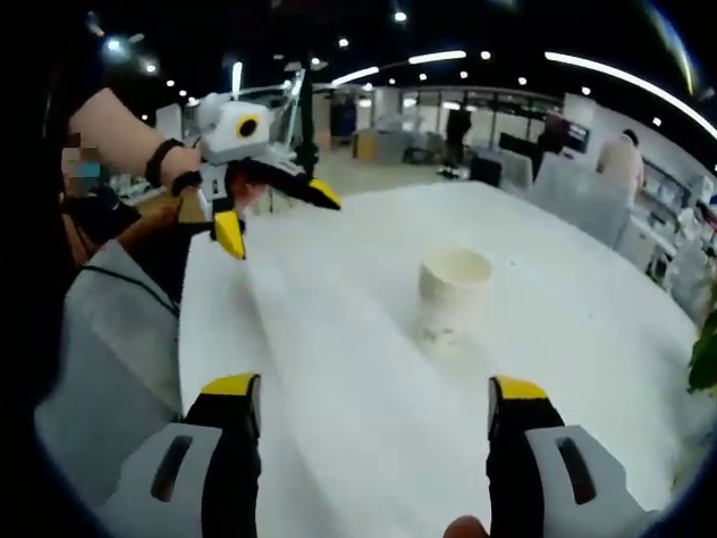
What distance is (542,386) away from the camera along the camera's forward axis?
0.666 feet

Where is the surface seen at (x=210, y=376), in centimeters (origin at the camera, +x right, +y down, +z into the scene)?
(-17.8, 12.6, 22.7)

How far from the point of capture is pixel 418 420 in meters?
0.196

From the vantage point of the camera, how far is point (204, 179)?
21.5 cm

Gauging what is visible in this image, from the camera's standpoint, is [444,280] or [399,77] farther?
[399,77]

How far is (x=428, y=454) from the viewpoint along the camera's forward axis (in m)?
0.165

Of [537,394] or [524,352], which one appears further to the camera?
[524,352]

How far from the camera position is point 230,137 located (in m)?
0.206

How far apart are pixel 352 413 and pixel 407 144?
230.83 inches

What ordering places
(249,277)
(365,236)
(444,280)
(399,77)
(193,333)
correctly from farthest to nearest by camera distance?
1. (399,77)
2. (365,236)
3. (249,277)
4. (193,333)
5. (444,280)

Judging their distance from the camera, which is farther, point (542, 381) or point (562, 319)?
point (562, 319)

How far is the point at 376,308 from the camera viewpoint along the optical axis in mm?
331

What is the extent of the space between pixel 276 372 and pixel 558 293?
49.3 centimetres

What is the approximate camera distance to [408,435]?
18.3 cm

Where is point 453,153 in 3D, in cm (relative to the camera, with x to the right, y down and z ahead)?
(210.2, -261.9, 470.8)

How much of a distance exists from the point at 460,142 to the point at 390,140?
1.545m

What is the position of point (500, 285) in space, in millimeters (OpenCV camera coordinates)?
(248, 28, 369)

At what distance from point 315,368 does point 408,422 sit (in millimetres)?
116

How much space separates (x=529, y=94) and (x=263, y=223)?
6192 millimetres

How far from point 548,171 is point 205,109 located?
115.4cm

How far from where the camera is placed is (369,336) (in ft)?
0.947

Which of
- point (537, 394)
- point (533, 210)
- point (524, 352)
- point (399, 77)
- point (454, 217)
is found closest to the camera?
point (537, 394)

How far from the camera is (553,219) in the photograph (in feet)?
2.318
